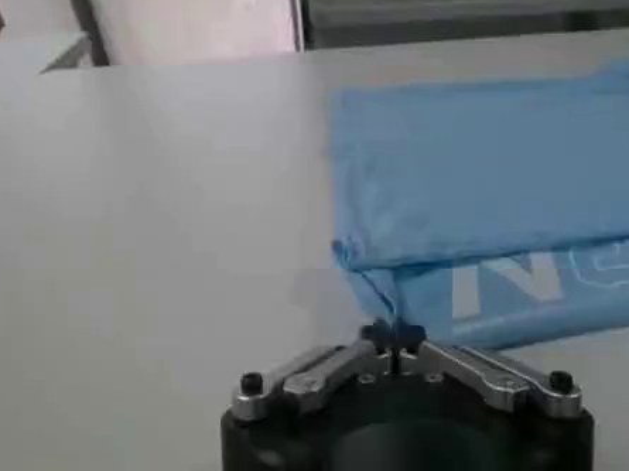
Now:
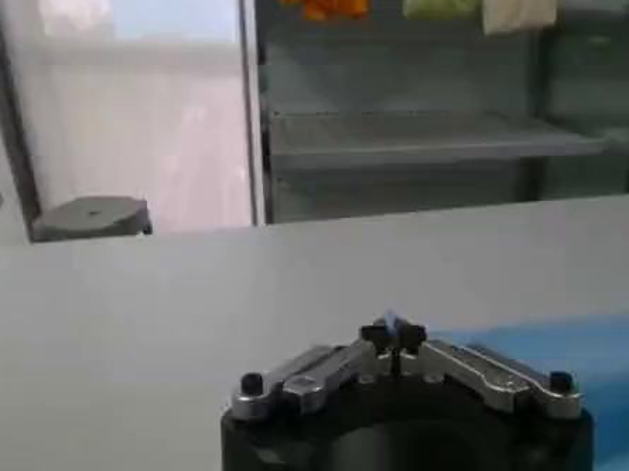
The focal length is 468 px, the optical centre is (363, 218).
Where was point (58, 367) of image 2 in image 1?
[150, 127]
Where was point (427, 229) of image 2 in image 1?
[429, 54]
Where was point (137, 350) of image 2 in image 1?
[200, 120]
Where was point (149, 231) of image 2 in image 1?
hidden
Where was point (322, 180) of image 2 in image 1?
[364, 44]
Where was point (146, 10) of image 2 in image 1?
out of view
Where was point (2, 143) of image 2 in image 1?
[73, 17]
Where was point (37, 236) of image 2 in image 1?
hidden
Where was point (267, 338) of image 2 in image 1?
[289, 115]
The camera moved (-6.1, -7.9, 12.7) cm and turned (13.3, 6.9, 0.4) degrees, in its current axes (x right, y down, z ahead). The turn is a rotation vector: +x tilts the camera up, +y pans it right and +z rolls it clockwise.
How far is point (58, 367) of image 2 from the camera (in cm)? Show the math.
In image 1: (150, 127)
Lens distortion: small
Without the rotation = (150, 127) rotated by (-13.3, -6.9, -0.4) degrees = (82, 236)
Disparity in y = 236 - 367 = -131 px
Pixels from centre = 236 - 218 = 18 px
Depth = (focal length · move down - pixels from centre · move ahead) / disparity = (468 · (-7.9) - 18 · 12.7) / (-131) = (-3697.2 - 228.6) / (-131) = -3925.8 / (-131) = 30.0 cm
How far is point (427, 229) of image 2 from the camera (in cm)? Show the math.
In image 1: (429, 54)
Lens distortion: small
Without the rotation = (429, 54) rotated by (-13.3, -6.9, -0.4) degrees = (369, 170)
Disparity in y = 170 - 229 = -59 px
Pixels from centre = 170 - 218 = -48 px
Depth = (focal length · move down - pixels from centre · move ahead) / disparity = (468 · (-7.9) - (-48) · 12.7) / (-59) = (-3697.2 - (-609.6)) / (-59) = -3087.6 / (-59) = 52.3 cm
